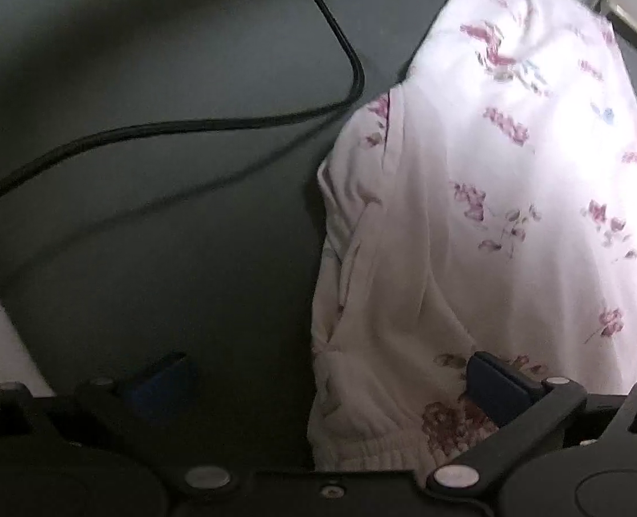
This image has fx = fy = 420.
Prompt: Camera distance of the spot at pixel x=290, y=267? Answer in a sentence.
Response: The spot at pixel x=290, y=267 sits about 17.0 cm away.

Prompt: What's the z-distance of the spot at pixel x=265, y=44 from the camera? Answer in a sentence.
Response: It's about 21.9 cm away.

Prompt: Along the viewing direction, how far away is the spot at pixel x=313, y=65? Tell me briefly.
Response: Roughly 22.1 cm from the viewpoint.

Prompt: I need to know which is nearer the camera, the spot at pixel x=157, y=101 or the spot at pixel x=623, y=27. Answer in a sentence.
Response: The spot at pixel x=157, y=101 sits closer.

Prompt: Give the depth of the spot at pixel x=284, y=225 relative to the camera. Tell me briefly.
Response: 17.7 cm or so.

